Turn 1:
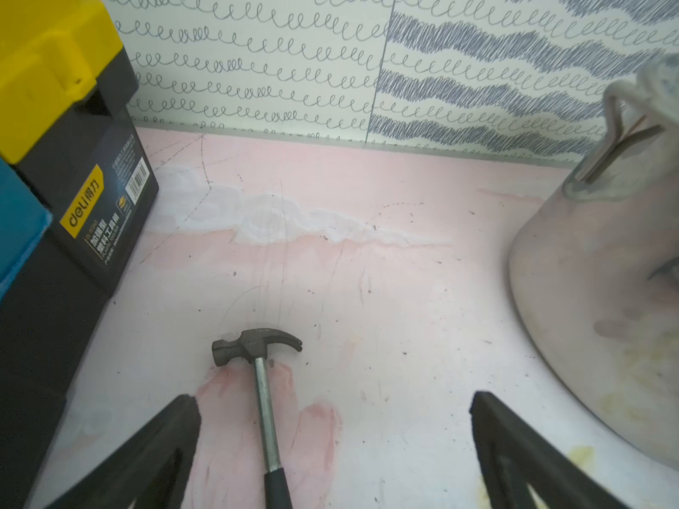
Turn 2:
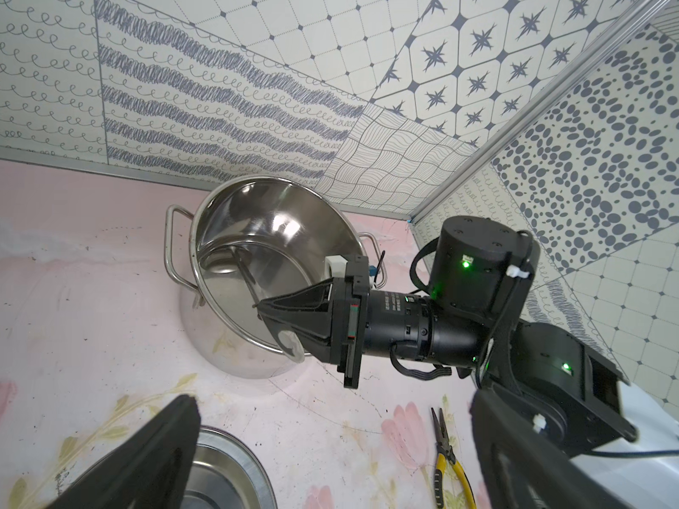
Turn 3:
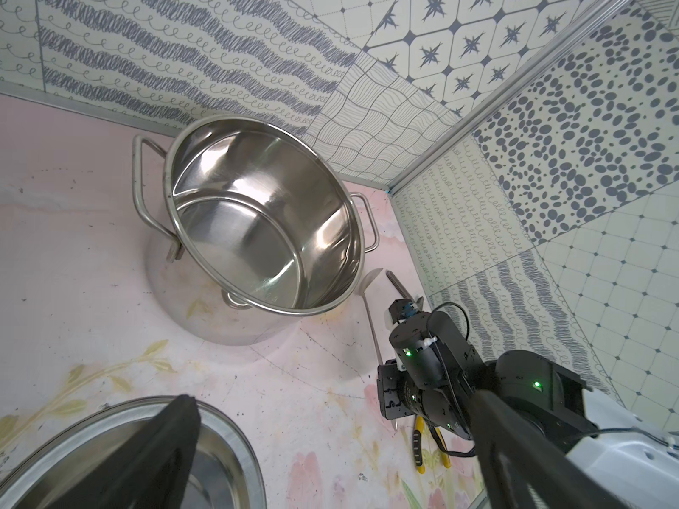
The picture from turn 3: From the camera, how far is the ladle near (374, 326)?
60.2 centimeters.
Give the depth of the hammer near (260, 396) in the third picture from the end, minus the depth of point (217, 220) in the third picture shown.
-27.6 centimeters.
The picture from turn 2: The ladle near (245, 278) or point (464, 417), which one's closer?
The ladle near (245, 278).
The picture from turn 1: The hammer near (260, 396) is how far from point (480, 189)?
34.5 centimeters.
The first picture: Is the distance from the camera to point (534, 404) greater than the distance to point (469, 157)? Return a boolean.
False
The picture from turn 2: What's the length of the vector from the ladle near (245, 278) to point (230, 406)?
19.7 centimeters.
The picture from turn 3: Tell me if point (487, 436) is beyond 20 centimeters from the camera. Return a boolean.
False
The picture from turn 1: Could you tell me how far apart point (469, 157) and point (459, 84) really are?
10.8 centimeters.
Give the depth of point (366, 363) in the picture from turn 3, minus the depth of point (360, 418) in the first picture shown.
33.9 centimeters.
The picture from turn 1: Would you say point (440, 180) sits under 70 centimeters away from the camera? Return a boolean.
True
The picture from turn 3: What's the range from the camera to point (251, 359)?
41.8 centimeters.
